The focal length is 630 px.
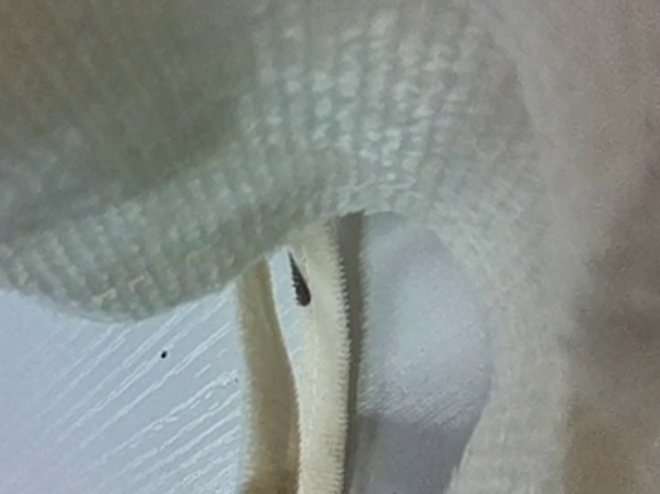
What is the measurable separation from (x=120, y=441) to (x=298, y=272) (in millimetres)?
64

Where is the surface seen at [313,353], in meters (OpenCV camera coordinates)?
(-0.003, 0.021, 0.126)

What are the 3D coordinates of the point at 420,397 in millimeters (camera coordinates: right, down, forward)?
(19, 31, 128)

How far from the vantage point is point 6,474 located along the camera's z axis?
0.150m

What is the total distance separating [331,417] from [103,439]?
2.40 inches

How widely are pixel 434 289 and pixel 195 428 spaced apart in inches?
2.47

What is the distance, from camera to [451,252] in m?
0.128

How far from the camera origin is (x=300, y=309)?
12.6 centimetres

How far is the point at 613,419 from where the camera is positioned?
11.6 centimetres

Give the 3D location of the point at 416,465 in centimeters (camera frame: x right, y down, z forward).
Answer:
(1.9, 4.6, 12.7)

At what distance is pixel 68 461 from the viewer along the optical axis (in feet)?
0.480

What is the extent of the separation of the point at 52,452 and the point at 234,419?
5.3 centimetres

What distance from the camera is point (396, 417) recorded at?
12.8cm

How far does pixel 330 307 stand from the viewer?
12.6cm

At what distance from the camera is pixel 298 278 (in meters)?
0.126

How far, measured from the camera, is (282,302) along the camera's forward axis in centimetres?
12.7
